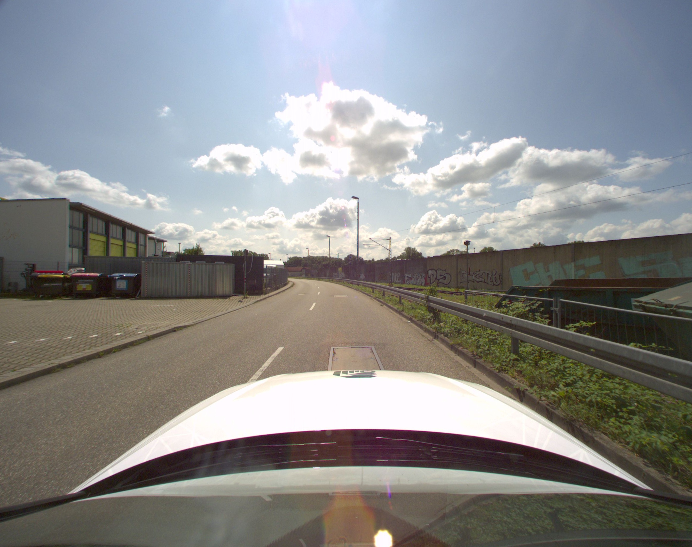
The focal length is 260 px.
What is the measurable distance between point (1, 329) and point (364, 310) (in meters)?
10.7

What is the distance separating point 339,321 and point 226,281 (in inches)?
471

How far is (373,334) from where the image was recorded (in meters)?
6.56

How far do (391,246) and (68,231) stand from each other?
35.3m

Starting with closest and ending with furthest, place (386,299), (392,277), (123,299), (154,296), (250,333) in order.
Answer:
(250,333), (386,299), (123,299), (154,296), (392,277)

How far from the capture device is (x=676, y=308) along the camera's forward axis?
2837mm

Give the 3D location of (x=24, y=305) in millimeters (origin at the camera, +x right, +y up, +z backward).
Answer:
(-14790, -1510, -11731)

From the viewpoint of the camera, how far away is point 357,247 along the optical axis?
29310 millimetres

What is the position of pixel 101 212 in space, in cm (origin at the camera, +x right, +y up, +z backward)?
(-2034, 478, -2111)

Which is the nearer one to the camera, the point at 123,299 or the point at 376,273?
the point at 123,299

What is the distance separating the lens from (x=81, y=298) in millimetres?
14959

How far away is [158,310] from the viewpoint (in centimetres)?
1090

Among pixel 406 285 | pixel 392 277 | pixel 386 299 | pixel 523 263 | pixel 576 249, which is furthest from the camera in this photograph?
pixel 392 277

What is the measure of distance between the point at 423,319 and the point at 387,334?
1.69 metres

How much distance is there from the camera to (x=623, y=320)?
4552 millimetres

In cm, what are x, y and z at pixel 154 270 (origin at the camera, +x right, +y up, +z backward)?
(-1210, 12, -1597)

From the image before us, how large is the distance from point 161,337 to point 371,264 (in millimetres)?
50158

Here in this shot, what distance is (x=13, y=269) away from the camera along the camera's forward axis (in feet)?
56.7

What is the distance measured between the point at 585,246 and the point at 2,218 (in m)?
40.1

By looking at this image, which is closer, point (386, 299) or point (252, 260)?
point (386, 299)

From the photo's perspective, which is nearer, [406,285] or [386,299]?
[386,299]

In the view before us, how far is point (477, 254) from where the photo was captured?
91.2 feet

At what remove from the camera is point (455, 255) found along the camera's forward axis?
3101 cm
